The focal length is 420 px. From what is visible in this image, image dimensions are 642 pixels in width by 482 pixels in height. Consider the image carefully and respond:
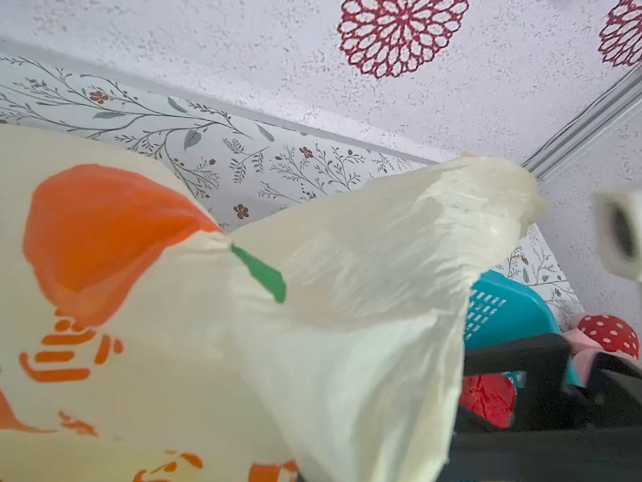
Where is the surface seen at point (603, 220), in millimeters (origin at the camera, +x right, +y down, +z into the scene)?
(107, -7, 152)

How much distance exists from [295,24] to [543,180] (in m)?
0.609

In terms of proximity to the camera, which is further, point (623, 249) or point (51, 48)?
point (51, 48)

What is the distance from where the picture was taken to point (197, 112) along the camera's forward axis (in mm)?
482

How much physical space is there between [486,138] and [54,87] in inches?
25.63

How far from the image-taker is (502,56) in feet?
1.954

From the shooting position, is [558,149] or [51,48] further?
[558,149]

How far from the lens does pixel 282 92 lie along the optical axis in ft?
1.858

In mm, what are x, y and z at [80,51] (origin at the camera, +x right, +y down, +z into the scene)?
(-258, -191, 455)

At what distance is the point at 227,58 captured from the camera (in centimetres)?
50.6

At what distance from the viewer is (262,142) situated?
0.513 metres

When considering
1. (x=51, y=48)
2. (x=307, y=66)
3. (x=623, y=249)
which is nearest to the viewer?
(x=623, y=249)

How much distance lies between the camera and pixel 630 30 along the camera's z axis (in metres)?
0.603

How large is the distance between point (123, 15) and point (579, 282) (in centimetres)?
83.1

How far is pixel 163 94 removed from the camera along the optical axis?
0.468 metres

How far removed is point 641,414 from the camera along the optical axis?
5.37 inches

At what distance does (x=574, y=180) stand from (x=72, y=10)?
83.6 cm

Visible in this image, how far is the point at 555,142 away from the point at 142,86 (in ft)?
2.398

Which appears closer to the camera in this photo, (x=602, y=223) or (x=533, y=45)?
(x=602, y=223)

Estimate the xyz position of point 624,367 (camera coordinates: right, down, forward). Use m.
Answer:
(0.134, 0.052, 0.178)

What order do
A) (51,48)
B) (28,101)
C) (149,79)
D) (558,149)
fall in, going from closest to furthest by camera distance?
(28,101)
(51,48)
(149,79)
(558,149)

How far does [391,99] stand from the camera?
0.620 metres

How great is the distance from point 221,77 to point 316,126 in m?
0.155
